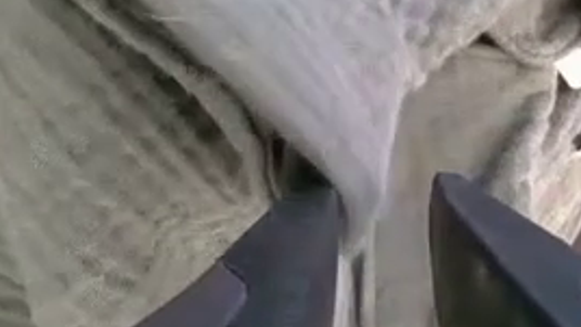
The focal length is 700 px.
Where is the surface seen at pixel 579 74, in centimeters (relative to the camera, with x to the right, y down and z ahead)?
(7.3, -2.2, 17.4)

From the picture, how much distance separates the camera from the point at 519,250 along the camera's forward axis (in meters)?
0.077

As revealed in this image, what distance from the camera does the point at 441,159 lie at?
0.523 ft

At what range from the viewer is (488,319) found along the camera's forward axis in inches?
3.07

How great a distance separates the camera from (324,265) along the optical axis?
80mm

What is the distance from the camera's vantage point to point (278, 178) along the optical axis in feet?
0.422

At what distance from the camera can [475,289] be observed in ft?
0.266

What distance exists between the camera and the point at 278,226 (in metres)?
0.084

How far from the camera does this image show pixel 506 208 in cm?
8.9

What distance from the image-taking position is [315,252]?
0.078 m
